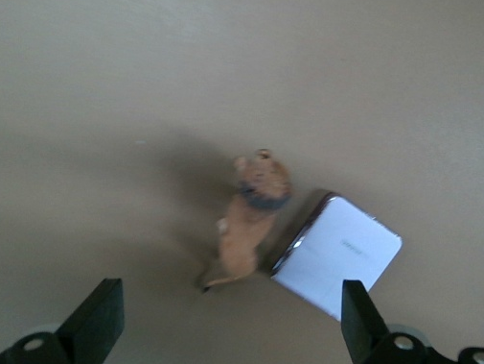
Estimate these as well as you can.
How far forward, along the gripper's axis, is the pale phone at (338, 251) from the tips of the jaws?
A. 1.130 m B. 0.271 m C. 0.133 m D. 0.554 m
C

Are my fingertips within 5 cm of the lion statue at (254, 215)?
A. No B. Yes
A

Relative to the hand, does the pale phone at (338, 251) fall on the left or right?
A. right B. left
A

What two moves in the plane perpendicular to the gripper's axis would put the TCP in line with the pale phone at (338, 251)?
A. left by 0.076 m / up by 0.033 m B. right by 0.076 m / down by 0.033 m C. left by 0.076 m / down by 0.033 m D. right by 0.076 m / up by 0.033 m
B

